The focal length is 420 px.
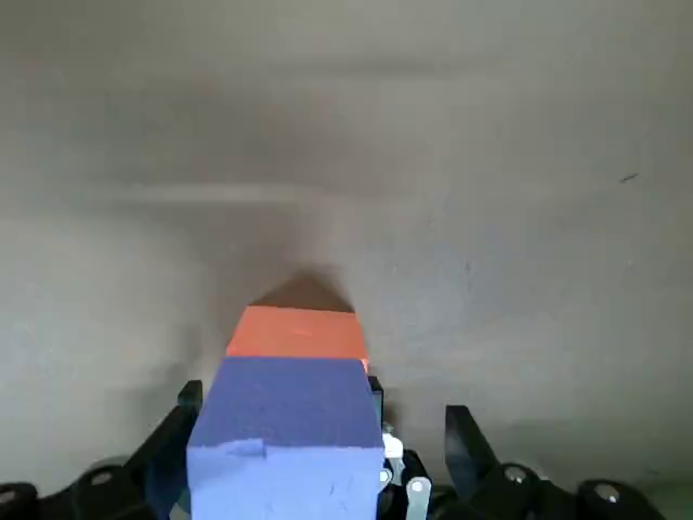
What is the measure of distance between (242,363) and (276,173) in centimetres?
10.9

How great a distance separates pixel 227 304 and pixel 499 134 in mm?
178

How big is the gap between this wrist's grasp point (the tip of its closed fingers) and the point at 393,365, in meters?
0.105

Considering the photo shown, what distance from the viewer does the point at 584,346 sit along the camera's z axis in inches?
10.37

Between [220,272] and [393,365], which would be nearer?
[220,272]

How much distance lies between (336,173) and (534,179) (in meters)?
0.112

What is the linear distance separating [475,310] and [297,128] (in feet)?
0.480

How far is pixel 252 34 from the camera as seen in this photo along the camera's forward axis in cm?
20.6

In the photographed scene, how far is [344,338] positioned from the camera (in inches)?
7.83

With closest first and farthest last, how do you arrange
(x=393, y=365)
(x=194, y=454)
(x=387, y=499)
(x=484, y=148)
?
(x=194, y=454), (x=387, y=499), (x=484, y=148), (x=393, y=365)

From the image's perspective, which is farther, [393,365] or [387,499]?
[393,365]

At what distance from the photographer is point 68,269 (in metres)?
0.223

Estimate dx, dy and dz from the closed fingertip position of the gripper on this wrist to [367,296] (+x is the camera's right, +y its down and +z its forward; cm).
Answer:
(2.0, -3.5, 8.7)

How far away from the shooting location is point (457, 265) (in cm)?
24.4

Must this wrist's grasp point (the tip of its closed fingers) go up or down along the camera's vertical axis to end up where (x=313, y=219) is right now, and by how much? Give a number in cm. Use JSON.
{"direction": "up", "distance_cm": 7.8}

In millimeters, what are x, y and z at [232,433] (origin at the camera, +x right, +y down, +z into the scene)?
(-32, 47, 115)

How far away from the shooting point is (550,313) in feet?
0.840

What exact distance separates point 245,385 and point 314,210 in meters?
0.114

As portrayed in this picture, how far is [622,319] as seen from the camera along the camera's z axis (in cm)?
26.2

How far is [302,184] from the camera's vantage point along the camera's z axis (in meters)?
0.225

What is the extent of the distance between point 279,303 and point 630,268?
21.3cm

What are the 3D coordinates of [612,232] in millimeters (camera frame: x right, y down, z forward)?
(157, -18, 248)

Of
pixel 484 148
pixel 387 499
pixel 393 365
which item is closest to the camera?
pixel 387 499

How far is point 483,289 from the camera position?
24.8cm

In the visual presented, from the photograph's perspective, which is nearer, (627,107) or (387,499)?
(387,499)

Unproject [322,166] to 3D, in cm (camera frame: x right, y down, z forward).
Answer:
(-1.4, -5.1, 22.4)

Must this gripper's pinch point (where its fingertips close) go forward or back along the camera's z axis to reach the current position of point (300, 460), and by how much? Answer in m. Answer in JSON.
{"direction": "back", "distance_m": 0.043}
